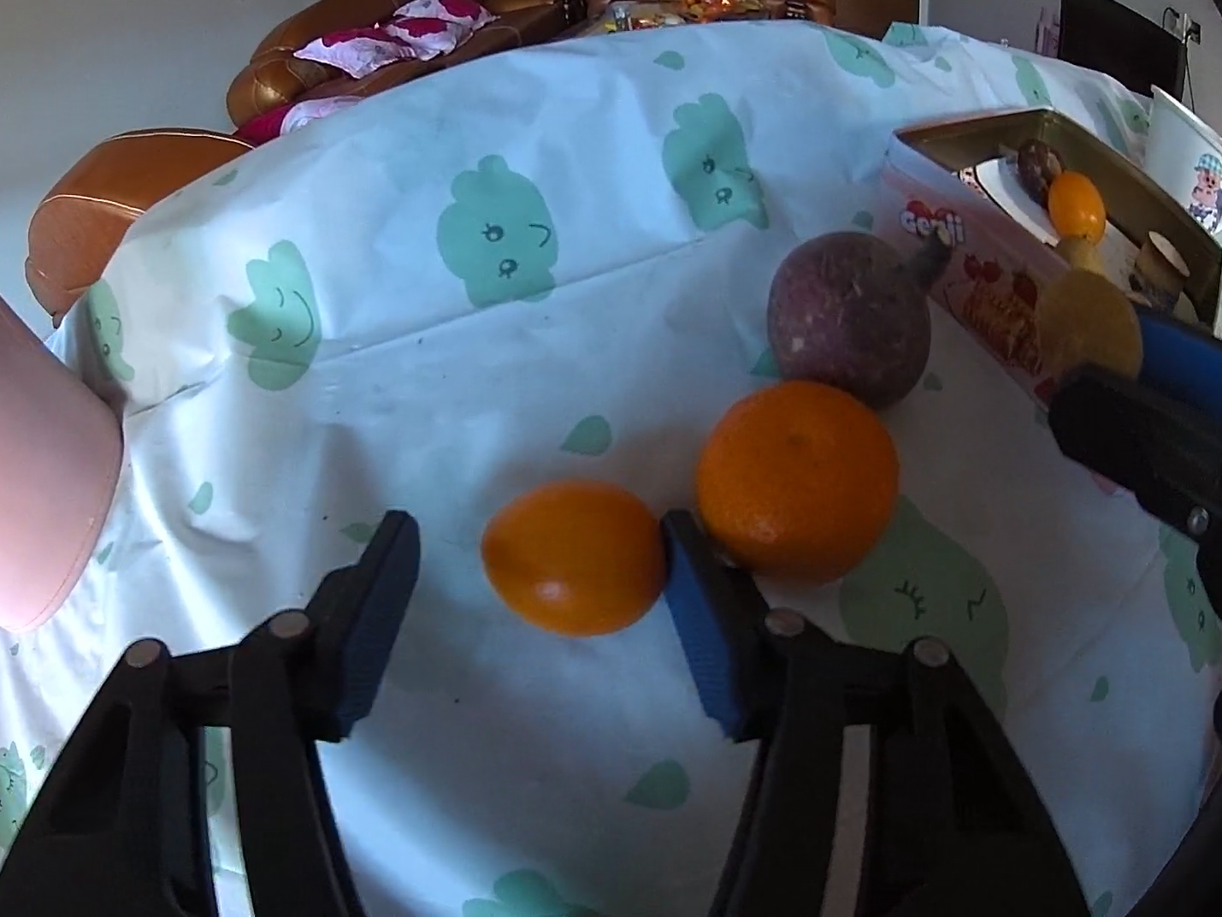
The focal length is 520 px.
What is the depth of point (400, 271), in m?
0.193
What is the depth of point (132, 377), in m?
0.205
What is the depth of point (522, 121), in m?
0.192
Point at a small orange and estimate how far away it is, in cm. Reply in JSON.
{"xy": [574, 554], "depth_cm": 9.9}
